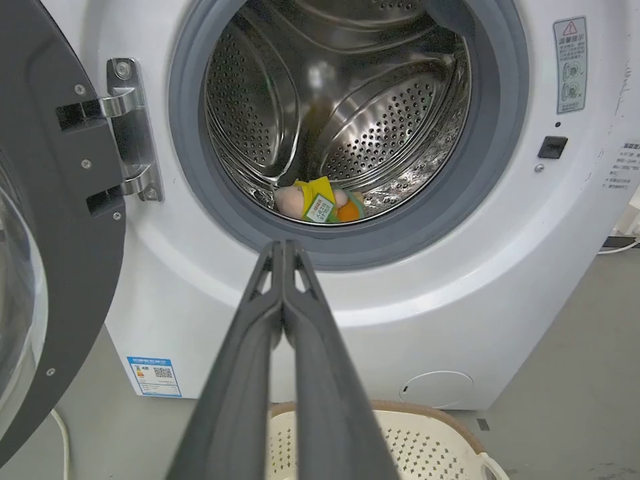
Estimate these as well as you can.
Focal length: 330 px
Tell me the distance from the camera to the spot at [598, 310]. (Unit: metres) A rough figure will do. About 0.84 metres
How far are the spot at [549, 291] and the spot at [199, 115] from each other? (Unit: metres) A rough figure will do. About 0.45 metres
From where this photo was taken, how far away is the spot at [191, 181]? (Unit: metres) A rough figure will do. About 0.33 metres
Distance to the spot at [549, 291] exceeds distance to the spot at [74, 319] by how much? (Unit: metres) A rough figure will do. About 0.14 metres
